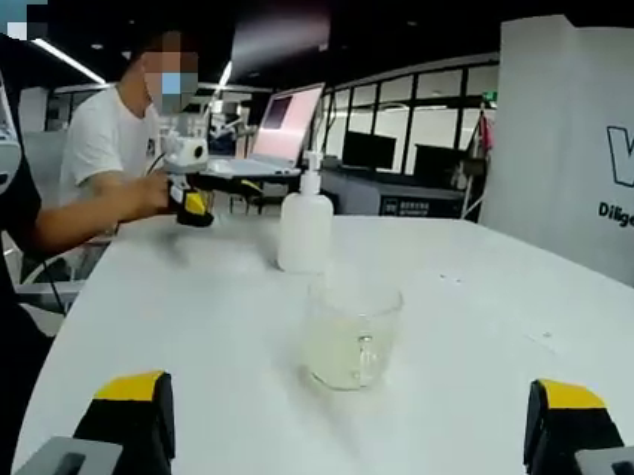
Prompt: so where's the bottle relative to the camera? x, y, z please, in cm, axes x right, y up, z forward.
Response: -5.7, 0.1, 48.2

Prompt: The camera defines the axes x right, y up, z forward. What's the position of the cup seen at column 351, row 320 relative to it in cm?
Response: 0.9, -6.1, 22.0

